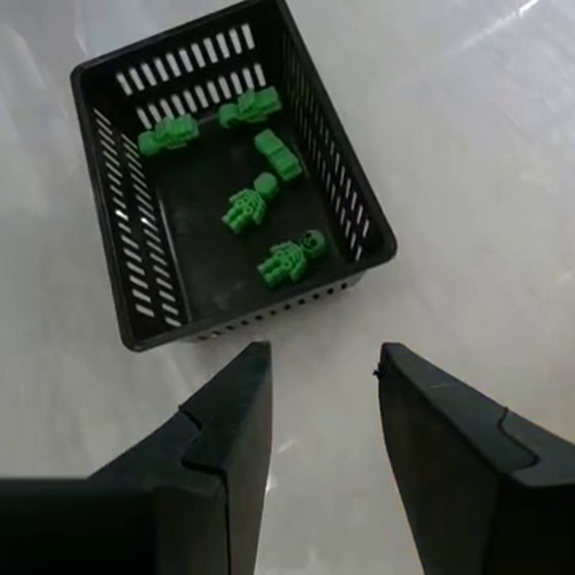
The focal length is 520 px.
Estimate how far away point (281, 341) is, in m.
0.248
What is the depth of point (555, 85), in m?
0.275
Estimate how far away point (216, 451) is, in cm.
6.4
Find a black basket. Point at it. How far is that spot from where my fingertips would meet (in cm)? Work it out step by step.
Where the fingertips would meet: pixel (338, 372), depth ≈ 10.9 cm
Black basket: pixel (192, 293), depth ≈ 26.0 cm
Forward = object depth - fingertip depth = 26.0 - 10.9 = 15.1 cm
Right of the fingertips ≈ -5.8 cm
Down from the fingertips ≈ -1.4 cm
Distance = √(forward² + right² + down²) = √(15.1² + (-5.8)² + (-1.4)²) = 16.2 cm
